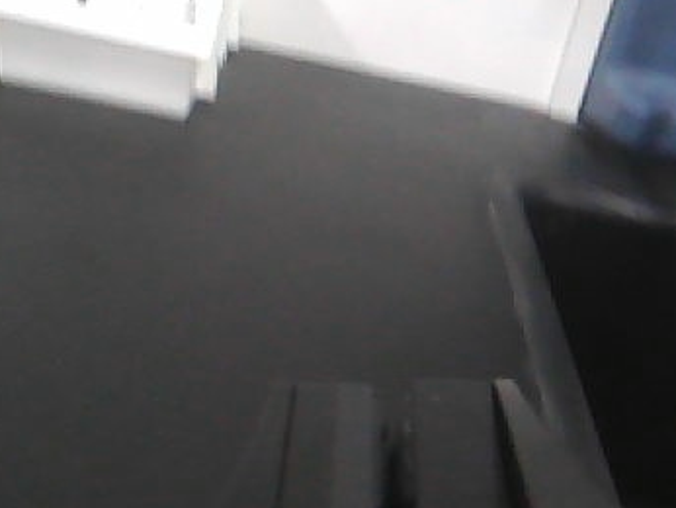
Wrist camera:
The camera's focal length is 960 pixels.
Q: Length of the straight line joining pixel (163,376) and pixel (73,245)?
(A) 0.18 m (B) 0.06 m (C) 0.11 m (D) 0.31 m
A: (C) 0.11 m
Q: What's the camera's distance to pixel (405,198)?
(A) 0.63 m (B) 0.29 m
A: (A) 0.63 m
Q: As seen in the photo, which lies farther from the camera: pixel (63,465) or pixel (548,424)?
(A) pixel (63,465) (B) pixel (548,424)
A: (B) pixel (548,424)
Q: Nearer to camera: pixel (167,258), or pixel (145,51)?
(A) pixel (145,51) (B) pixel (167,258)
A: (B) pixel (167,258)
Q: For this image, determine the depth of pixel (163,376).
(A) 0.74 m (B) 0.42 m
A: (B) 0.42 m
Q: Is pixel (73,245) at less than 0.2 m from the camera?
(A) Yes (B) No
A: (B) No
